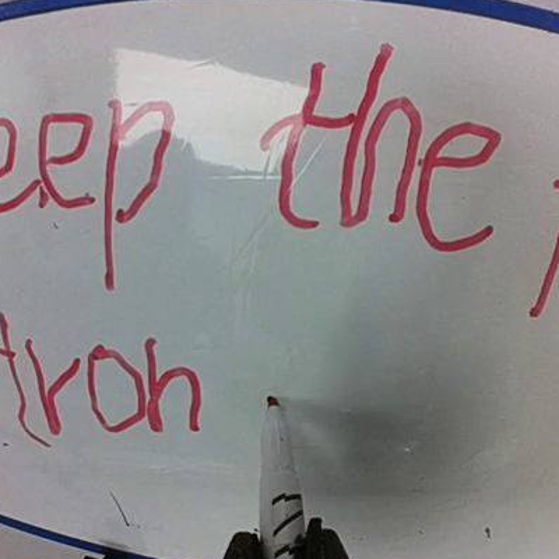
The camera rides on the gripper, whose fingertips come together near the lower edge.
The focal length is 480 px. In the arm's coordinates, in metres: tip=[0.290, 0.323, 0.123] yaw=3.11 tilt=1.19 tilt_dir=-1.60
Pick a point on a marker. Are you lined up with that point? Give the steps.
Marker: pixel (284, 524)
Where the gripper would land if lowered straight down: (291, 554)
Error right in the image ≈ -0.001 m
Error up in the image ≈ 0.006 m
Image right, in the arm's axes = (cos(yaw), sin(yaw)) = (cos(3.11), sin(3.11)) = (-1.000, 0.032)
Image up, in the arm's axes = (-sin(yaw), cos(yaw)) = (-0.032, -1.000)
Move = error right × image right + error up × image up = -0.001 × (-1.000, 0.032) + 0.006 × (-0.032, -1.000) = (0.001, -0.006) m
Goal = tip + move = (0.290, 0.323) + (0.001, -0.006) = (0.291, 0.317) m
Distance to move = √(0.001² + (-0.006)²) = 0.006 m
Lined up (within 0.02 m)? 0.006 < 0.02, so yes
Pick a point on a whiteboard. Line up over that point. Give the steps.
Whiteboard: pixel (429, 217)
Where the gripper would land if lowered straight down: (291, 554)
Error right in the image ≈ 0.036 m
Error up in the image ≈ 0.072 m
Image right, in the arm's axes = (cos(yaw), sin(yaw)) = (cos(3.11), sin(3.11)) = (-1.000, 0.032)
Image up, in the arm's axes = (-sin(yaw), cos(yaw)) = (-0.032, -1.000)
Move = error right × image right + error up × image up = 0.036 × (-1.000, 0.032) + 0.072 × (-0.032, -1.000) = (-0.038, -0.071) m
Goal = tip + move = (0.290, 0.323) + (-0.038, -0.071) = (0.252, 0.252) m
Distance to move = √((-0.038)² + (-0.071)²) = 0.081 m
Lined up before the move (within 0.02 m)? 0.081 ≥ 0.02, so no
